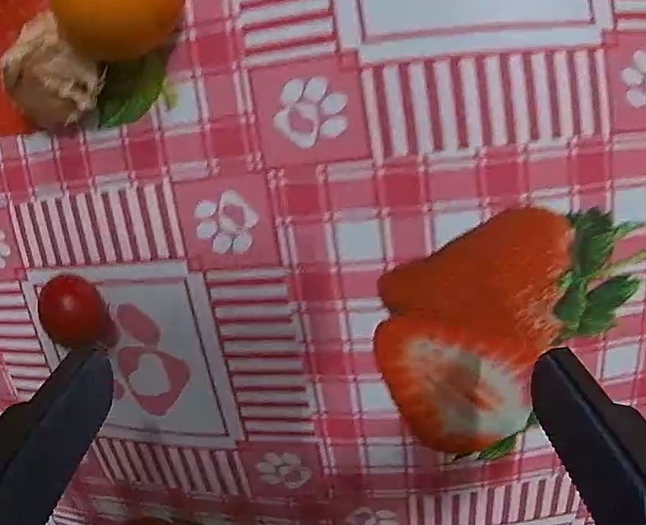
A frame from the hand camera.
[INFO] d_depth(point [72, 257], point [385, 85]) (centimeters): 3.5
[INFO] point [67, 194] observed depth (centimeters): 15.1
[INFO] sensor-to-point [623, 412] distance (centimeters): 8.0
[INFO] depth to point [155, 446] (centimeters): 18.5
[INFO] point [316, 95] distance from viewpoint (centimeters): 12.9
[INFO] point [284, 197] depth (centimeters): 14.0
